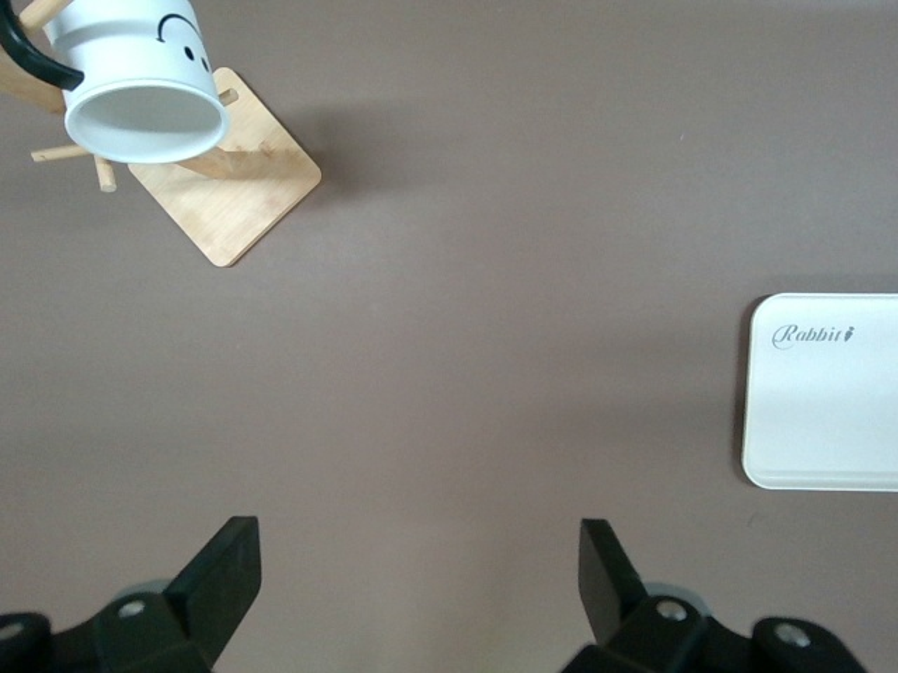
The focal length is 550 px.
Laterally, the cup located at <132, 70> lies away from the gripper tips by 0.175 m to the left.
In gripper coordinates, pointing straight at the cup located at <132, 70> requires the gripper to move up.
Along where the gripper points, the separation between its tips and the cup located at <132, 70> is 0.165 m.
